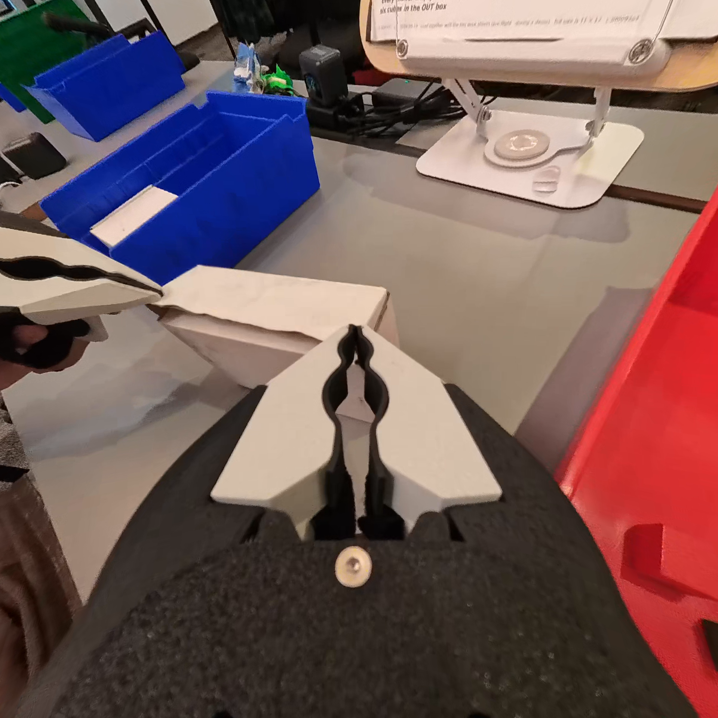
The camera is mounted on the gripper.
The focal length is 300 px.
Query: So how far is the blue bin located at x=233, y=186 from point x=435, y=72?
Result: 234 millimetres.
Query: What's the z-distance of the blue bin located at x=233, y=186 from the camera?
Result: 334 millimetres.
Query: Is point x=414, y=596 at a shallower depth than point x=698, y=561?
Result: Yes.
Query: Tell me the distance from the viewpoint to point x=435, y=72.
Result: 291 millimetres.
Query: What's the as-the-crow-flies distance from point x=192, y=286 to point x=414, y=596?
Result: 218 millimetres.
